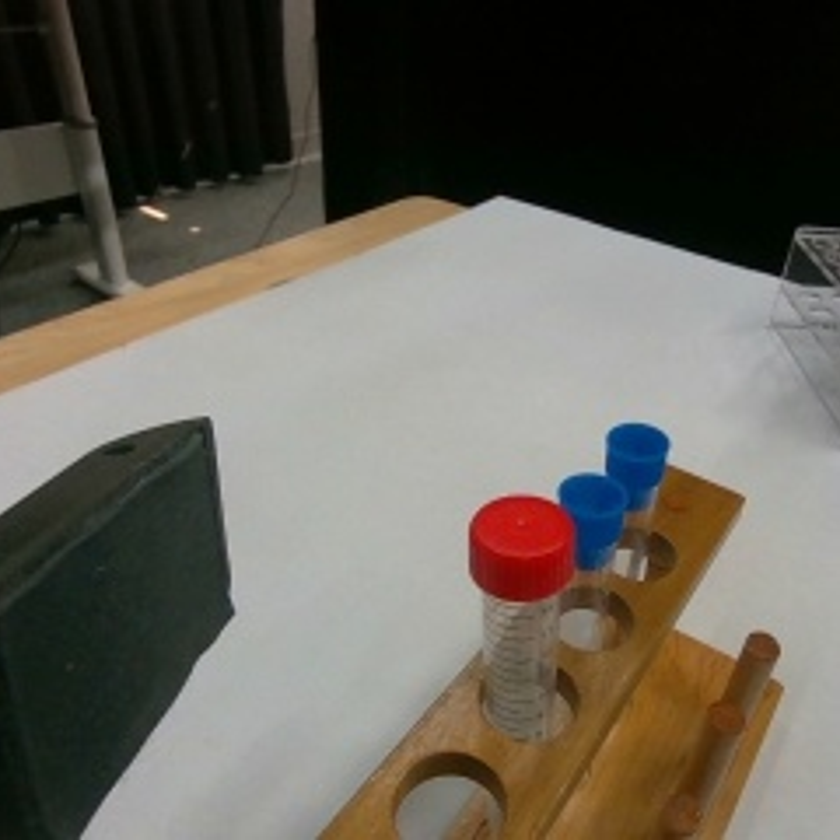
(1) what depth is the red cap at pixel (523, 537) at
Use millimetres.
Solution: 147 millimetres
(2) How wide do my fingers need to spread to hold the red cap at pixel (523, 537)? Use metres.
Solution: 0.020 metres
